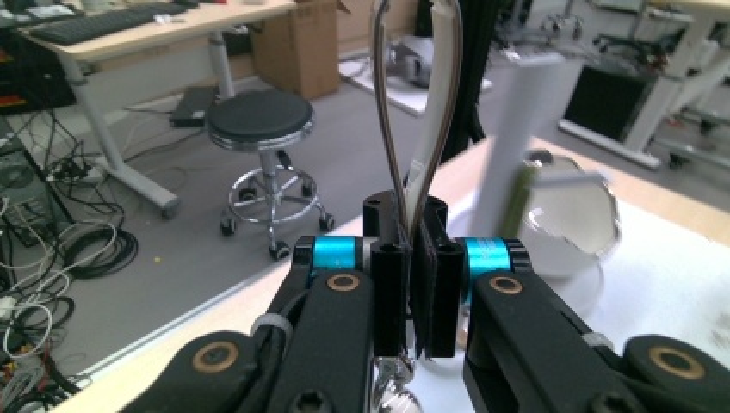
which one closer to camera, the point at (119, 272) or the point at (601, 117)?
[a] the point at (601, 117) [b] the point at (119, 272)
[b] the point at (119, 272)
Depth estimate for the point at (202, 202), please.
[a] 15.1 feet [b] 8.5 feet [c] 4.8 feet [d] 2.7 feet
[c] 4.8 feet
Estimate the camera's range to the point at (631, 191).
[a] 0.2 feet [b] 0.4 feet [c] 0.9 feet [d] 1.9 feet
[d] 1.9 feet
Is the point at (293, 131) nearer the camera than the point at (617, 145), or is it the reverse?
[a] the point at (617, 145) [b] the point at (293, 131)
[b] the point at (293, 131)
